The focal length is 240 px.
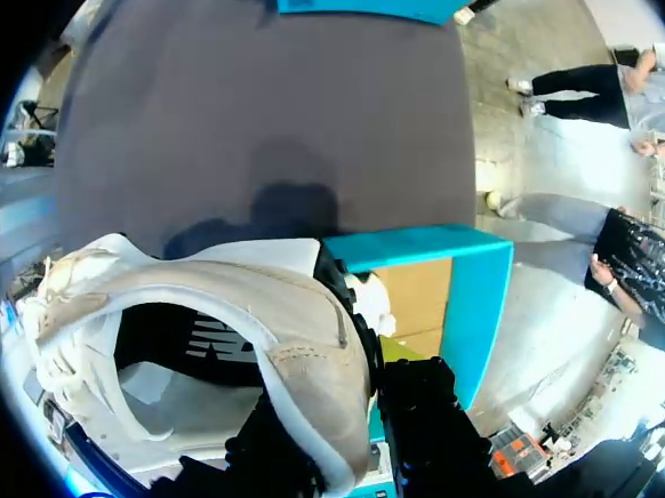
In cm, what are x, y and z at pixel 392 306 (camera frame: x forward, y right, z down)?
(41.3, 10.6, 10.4)

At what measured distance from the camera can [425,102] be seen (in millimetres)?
324

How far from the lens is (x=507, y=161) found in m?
1.15

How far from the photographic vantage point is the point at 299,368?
6.3 centimetres

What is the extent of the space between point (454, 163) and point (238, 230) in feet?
1.23

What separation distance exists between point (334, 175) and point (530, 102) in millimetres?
1706

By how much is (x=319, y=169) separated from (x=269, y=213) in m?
0.10

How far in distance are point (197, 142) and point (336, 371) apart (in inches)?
15.10

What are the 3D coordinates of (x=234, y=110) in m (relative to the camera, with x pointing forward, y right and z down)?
(0.303, -0.156, -0.210)

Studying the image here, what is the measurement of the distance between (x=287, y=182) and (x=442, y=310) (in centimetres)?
36.9

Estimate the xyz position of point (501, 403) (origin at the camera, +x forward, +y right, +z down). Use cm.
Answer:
(199.7, 204.5, 198.8)

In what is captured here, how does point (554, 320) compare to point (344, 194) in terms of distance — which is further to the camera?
point (554, 320)

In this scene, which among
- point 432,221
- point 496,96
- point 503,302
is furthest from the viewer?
point 496,96

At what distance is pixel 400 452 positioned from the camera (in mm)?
48

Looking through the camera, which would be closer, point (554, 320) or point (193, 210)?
point (193, 210)

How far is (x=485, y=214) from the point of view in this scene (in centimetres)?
123.9

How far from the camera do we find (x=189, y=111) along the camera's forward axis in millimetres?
292

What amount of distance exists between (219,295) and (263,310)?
0.02 m

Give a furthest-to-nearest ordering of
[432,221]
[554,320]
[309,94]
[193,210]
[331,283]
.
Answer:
[554,320] → [432,221] → [193,210] → [309,94] → [331,283]

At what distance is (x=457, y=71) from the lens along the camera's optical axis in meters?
0.31

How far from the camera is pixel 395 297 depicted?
0.41 meters

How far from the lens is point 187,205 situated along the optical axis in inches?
13.19

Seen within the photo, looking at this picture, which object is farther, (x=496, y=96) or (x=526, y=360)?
(x=526, y=360)
